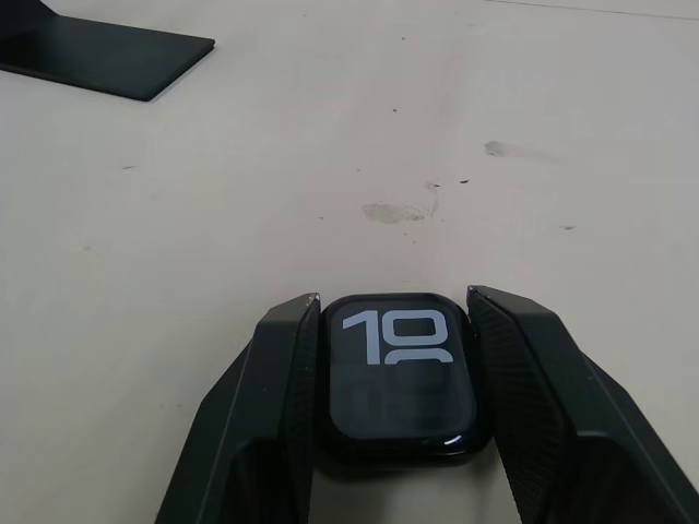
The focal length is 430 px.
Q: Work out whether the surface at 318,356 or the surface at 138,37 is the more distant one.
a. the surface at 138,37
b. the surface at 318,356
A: a
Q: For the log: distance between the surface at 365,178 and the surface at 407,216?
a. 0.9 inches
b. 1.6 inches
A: a
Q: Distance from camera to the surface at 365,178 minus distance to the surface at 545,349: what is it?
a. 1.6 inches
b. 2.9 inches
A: b
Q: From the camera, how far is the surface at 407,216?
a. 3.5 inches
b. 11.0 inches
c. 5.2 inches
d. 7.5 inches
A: c
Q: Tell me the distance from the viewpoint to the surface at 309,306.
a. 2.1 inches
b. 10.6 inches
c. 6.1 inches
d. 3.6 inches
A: d
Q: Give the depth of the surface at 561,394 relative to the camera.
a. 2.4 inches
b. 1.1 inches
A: a
